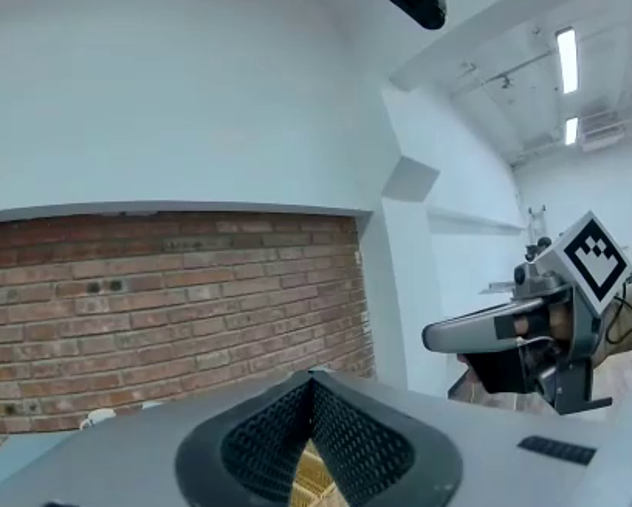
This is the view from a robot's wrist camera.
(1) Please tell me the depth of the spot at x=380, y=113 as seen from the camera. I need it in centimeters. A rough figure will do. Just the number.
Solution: 102
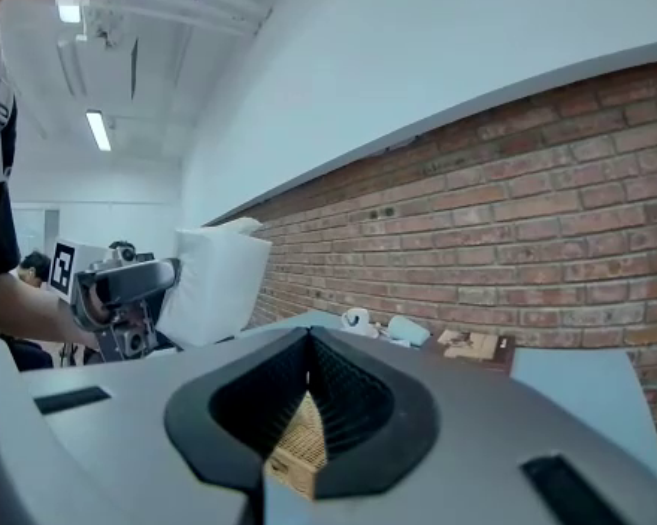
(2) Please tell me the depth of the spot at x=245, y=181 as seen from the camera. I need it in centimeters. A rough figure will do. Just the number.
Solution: 142
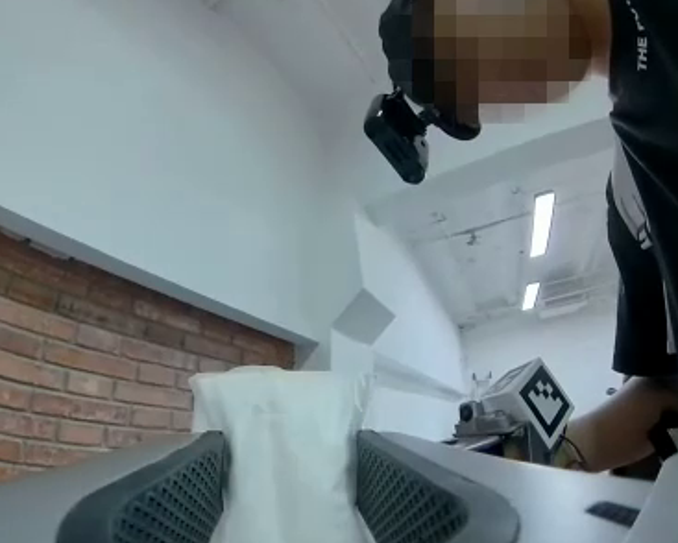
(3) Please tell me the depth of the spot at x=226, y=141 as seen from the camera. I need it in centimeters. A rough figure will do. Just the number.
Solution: 99
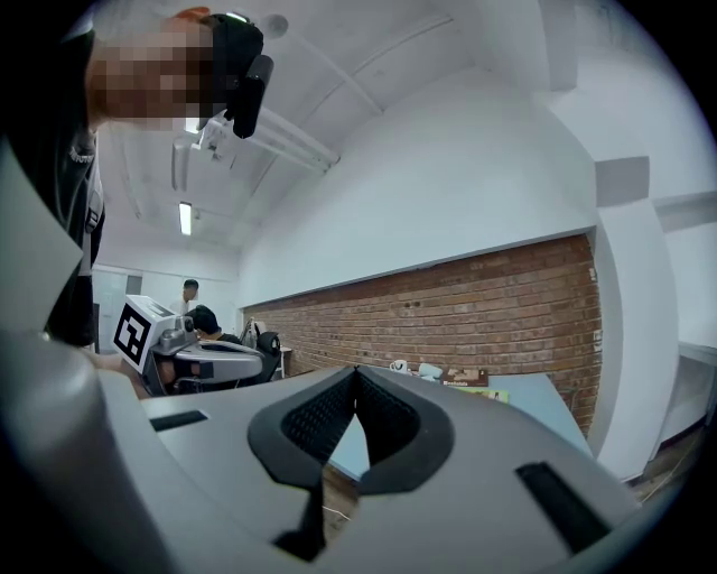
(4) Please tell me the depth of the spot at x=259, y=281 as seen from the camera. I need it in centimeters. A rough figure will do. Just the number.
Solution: 276
